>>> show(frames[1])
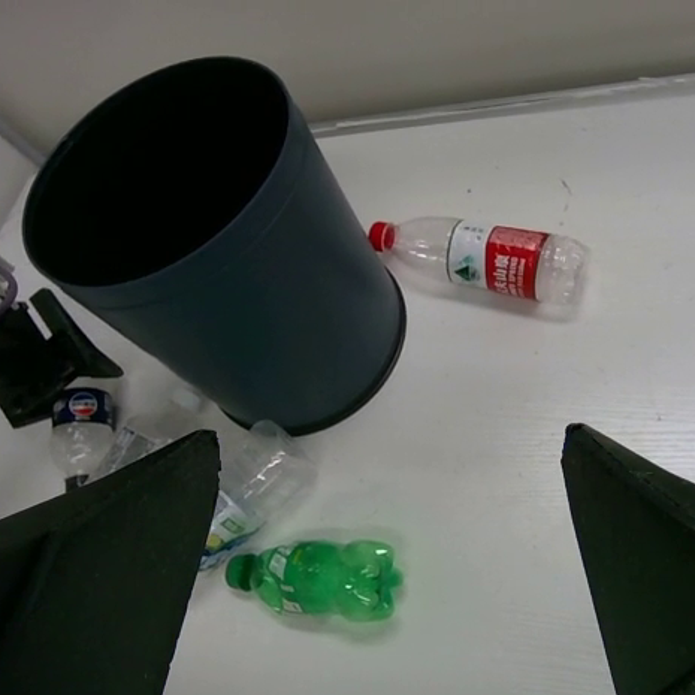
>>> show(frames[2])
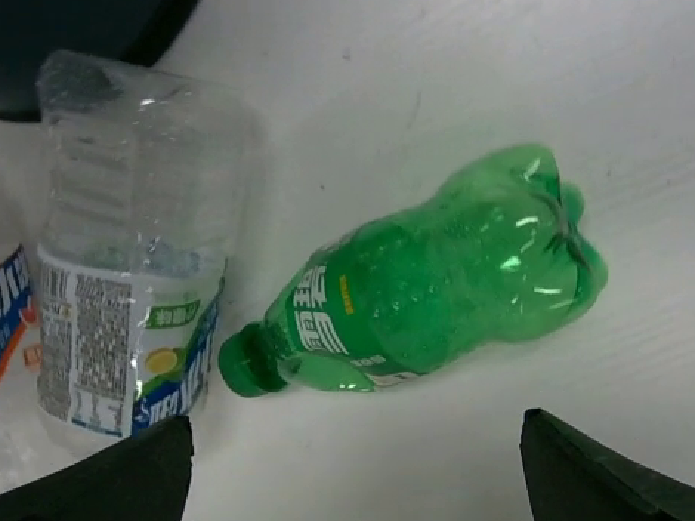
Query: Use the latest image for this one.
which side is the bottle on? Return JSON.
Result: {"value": "right"}
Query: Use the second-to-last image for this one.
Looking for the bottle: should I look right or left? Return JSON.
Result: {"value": "right"}
